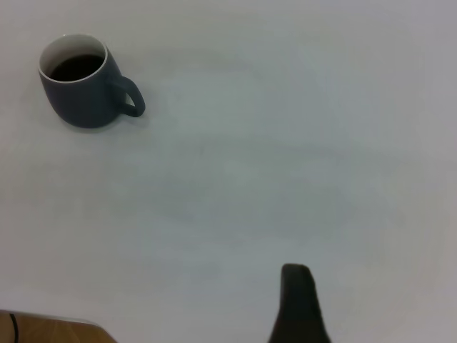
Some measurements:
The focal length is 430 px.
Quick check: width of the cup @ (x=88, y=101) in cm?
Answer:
About 9.5 centimeters
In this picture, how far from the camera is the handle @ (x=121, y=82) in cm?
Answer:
About 52.5 centimeters
